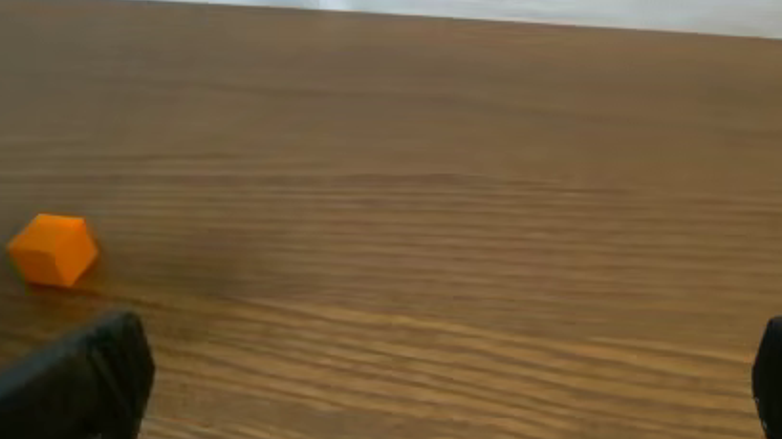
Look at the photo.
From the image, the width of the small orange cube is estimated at 0.041 m.
